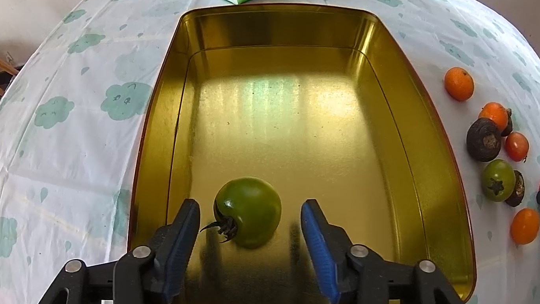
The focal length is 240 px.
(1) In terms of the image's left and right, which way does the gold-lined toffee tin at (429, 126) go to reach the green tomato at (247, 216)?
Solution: Left.
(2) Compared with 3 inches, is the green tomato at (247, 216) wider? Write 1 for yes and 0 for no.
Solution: 0
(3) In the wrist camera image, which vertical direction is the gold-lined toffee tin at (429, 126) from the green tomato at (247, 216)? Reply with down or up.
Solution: Up.
